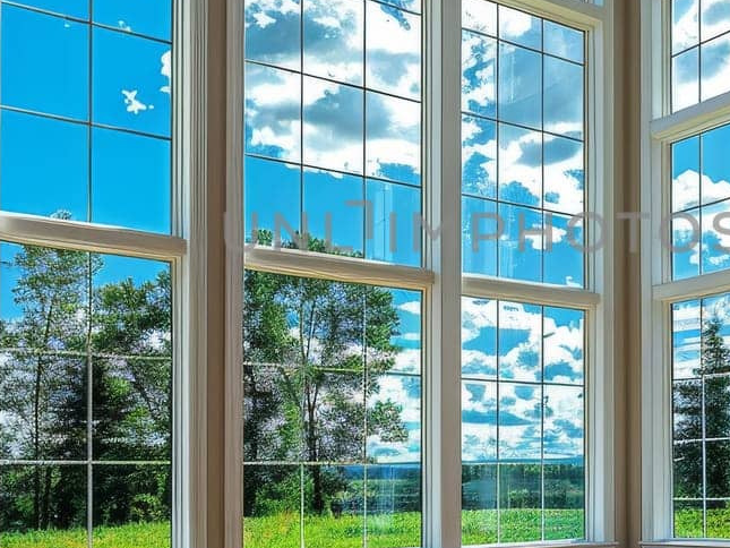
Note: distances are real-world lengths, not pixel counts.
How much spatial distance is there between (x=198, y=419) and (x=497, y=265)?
2817 millimetres

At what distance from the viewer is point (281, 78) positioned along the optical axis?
8.73 meters

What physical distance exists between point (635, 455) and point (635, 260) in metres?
1.54

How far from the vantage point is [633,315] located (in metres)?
10.4

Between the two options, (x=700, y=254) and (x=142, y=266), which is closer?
(x=142, y=266)

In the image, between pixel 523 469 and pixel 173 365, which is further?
pixel 523 469

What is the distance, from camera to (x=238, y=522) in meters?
8.16

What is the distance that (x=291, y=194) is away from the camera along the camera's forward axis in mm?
8726

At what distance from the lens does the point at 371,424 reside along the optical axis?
8970 mm

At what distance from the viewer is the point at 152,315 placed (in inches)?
317

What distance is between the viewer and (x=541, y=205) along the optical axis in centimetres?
1014

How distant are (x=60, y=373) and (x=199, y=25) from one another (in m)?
2.28

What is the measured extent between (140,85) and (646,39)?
14.4ft

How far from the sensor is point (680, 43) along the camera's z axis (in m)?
10.3

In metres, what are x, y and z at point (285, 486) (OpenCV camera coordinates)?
(-0.49, 1.34, 8.51)

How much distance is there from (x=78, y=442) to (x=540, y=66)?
4.69 meters

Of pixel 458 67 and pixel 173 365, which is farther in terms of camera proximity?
pixel 458 67

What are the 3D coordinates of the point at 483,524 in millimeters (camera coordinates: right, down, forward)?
(861, 1800, 9524)

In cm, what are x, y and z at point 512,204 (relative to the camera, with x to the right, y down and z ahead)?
(112, -53, 995)

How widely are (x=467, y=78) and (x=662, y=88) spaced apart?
5.65ft

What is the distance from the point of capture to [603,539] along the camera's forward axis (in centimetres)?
1018
